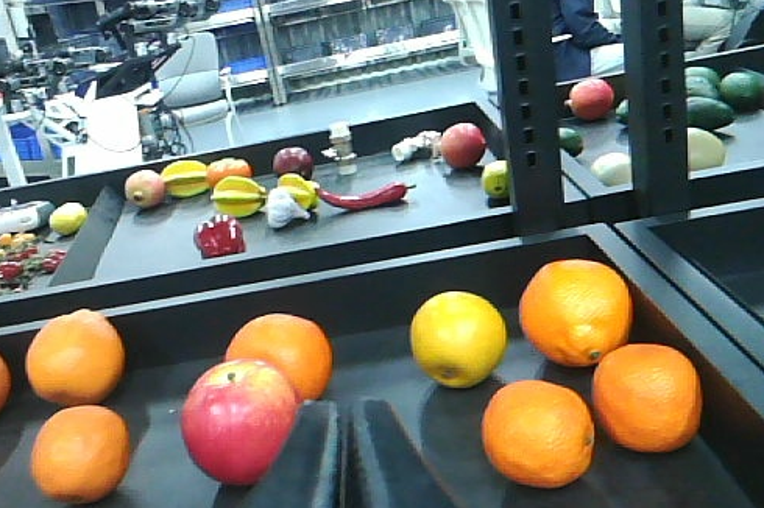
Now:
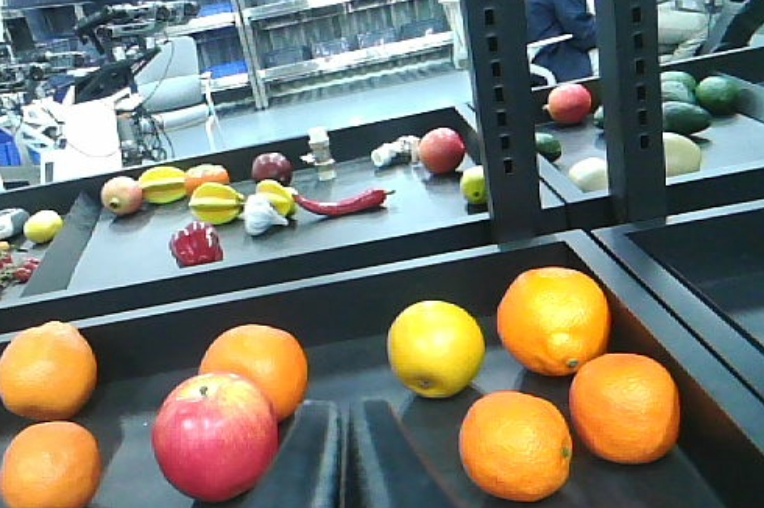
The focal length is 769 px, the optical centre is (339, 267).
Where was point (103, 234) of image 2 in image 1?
[127, 226]
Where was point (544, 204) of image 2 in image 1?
[567, 198]
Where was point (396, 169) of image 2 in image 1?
[417, 163]
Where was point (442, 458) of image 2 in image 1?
[464, 446]
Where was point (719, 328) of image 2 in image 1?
[742, 320]
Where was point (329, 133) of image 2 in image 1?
[351, 128]
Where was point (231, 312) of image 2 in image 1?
[256, 302]
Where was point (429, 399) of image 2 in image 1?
[452, 389]
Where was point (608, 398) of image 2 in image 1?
[631, 388]
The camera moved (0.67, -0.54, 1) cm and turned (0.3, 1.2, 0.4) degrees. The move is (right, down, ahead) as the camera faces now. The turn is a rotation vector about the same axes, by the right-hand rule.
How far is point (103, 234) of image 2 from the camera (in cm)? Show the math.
Match in image 1: (127, 226)
Lens distortion: small
Without the rotation = (127, 226) rotated by (-0.3, -1.2, -0.4) degrees = (109, 231)
Disparity in x = 109 − 103 = 6 px, too small to triangulate
Depth ≈ 140.3 cm
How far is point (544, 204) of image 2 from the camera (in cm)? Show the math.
Match in image 1: (567, 198)
Lens distortion: small
Without the rotation = (567, 198) rotated by (-0.3, -1.2, -0.4) degrees = (549, 201)
Disparity in x = 549 − 544 = 5 px, too small to triangulate
Depth ≈ 89.2 cm
